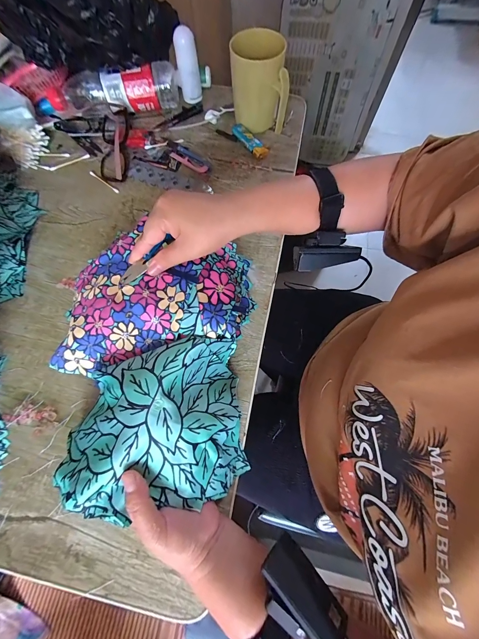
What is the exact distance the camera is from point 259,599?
0.218m

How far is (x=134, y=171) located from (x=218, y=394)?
39.7 centimetres

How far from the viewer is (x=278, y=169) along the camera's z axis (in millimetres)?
438

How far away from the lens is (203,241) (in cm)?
25.7

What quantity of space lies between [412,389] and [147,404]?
0.216 m

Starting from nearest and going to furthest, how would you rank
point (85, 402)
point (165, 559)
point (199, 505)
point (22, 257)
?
point (165, 559), point (199, 505), point (85, 402), point (22, 257)

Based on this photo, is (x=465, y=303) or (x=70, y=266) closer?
(x=465, y=303)

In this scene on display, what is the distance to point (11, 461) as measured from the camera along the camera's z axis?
0.297 m

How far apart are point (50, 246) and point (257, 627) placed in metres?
0.507

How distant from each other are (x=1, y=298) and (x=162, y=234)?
11.19 inches

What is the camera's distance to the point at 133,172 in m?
0.433

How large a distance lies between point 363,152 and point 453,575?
1.706m

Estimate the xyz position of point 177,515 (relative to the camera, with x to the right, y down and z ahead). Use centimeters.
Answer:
(-5.7, 18.1, 23.6)

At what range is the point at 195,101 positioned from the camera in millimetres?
490

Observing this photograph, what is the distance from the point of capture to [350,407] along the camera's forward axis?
9.49 inches

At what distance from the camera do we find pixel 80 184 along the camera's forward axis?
43.2 cm

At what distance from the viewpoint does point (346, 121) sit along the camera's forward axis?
47.51 inches

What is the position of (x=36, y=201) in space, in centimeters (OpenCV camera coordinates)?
(-33.2, -19.3, 42.0)

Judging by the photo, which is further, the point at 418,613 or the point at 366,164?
the point at 366,164

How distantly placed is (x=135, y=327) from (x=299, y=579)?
0.266 meters

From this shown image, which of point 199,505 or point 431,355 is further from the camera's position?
point 199,505

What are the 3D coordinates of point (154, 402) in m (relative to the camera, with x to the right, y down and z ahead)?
(-0.079, 0.077, 0.236)

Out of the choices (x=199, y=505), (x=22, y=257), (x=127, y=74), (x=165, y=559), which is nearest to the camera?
(x=165, y=559)
